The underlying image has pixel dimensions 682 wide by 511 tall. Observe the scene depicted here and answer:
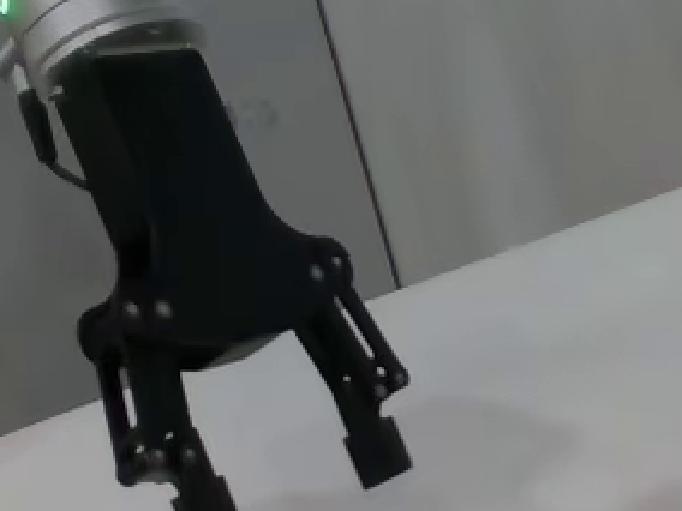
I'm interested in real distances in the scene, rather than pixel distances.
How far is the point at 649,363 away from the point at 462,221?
1.162 meters

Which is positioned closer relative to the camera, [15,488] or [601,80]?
[15,488]

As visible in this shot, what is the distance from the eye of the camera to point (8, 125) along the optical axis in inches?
81.15

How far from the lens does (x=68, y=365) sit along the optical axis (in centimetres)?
217.9

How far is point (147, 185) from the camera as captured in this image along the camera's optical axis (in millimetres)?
436

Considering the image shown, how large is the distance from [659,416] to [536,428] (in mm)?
55

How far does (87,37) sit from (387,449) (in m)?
0.175

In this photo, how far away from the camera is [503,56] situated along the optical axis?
5.060 ft

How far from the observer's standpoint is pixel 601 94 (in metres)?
1.362

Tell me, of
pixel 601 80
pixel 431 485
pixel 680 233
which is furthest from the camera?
pixel 601 80

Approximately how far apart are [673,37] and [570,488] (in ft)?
2.263

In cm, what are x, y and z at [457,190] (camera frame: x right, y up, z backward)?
(14.8, 8.2, -183.5)

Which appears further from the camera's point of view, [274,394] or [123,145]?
[274,394]

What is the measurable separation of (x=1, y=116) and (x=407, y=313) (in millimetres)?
1345

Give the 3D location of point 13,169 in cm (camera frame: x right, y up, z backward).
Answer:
(-46.8, 12.4, -207.9)

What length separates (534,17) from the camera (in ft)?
4.730

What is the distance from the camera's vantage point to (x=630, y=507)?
58.1cm

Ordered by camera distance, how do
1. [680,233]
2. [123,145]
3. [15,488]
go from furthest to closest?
1. [680,233]
2. [15,488]
3. [123,145]

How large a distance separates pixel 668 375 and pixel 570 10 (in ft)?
2.431

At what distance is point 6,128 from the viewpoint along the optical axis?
6.762 ft

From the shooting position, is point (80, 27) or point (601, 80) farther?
point (601, 80)

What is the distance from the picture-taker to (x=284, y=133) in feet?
7.124

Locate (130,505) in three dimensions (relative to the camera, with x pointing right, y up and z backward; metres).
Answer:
(-0.099, -0.117, -0.687)
